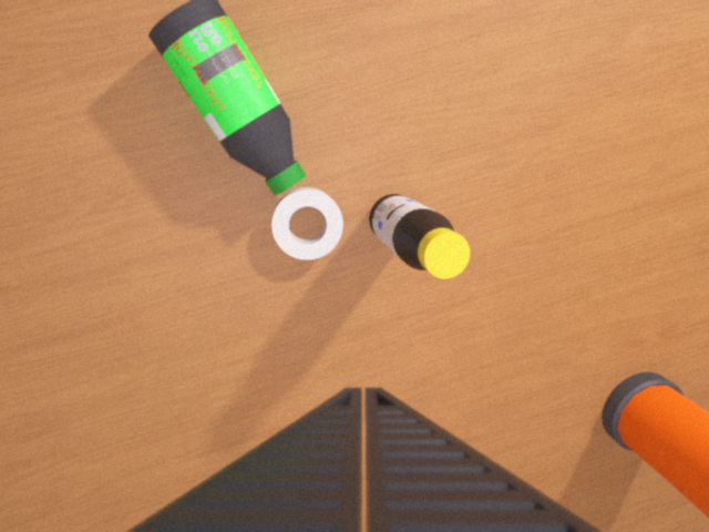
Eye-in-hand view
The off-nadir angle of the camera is 19°.
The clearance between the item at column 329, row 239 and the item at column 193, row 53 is 0.7 cm.
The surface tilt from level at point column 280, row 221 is 0°.
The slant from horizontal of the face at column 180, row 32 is 14°.
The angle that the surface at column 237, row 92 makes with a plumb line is 81°.
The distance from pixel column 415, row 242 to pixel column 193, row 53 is 19.1 cm.
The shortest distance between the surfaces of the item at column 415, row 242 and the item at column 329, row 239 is 2.6 cm.
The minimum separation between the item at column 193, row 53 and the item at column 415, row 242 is 6.7 cm.
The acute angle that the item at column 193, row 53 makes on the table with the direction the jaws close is 60°.
